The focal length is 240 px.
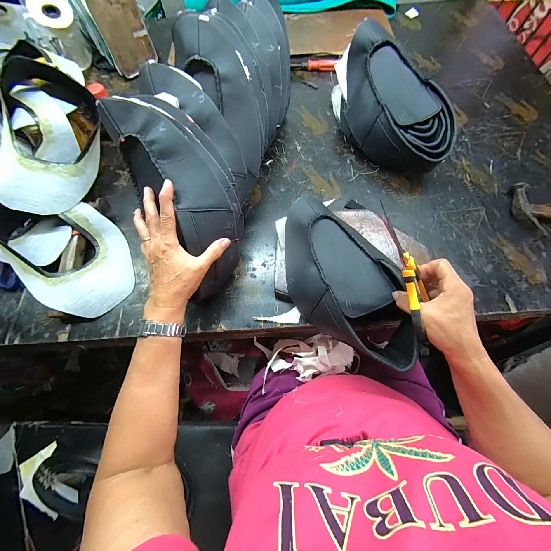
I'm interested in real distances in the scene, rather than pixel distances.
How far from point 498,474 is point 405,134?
495 mm

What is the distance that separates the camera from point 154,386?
298 mm

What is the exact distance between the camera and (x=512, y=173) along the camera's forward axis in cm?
51.5

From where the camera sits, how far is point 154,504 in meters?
0.23

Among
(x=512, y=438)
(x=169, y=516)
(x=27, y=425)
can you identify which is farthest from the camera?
(x=27, y=425)

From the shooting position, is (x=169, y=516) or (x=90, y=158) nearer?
(x=169, y=516)

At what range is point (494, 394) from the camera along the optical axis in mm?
276

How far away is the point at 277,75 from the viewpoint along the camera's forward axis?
0.42m

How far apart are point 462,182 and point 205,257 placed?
1.812 ft

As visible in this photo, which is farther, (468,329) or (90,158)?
(90,158)

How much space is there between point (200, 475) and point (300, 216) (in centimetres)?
56.1

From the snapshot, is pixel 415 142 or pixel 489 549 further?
pixel 415 142

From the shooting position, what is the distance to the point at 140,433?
0.28 m

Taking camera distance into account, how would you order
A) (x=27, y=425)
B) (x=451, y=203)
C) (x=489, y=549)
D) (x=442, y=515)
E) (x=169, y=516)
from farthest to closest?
(x=27, y=425), (x=451, y=203), (x=169, y=516), (x=442, y=515), (x=489, y=549)

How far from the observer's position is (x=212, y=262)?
34.2 cm

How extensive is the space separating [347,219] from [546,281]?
35.4cm

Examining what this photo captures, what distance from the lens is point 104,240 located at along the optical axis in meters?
0.45

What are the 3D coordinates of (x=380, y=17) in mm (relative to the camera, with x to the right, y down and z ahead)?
(303, -747, 694)

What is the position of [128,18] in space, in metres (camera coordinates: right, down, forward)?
(-0.341, -0.594, 0.556)

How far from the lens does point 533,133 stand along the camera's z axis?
1.822 feet

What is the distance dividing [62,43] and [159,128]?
58.6cm

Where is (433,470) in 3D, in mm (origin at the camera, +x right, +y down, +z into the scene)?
(134, 165, 203)

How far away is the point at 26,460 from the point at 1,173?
1.947ft
